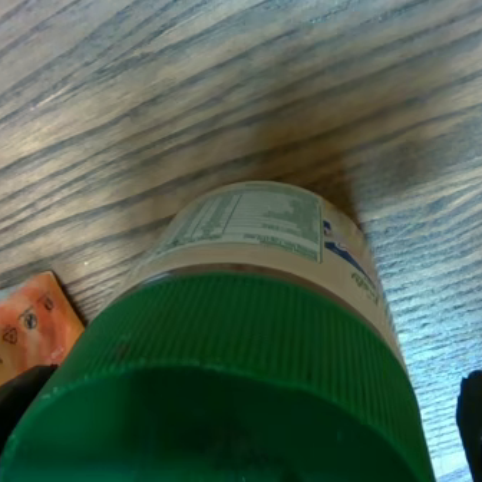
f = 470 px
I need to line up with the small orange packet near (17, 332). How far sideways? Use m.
Around 0.069 m left.
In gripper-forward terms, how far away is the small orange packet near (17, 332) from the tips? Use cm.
Roughly 3.3 cm.
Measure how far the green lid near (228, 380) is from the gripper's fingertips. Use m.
It measures 0.037 m.
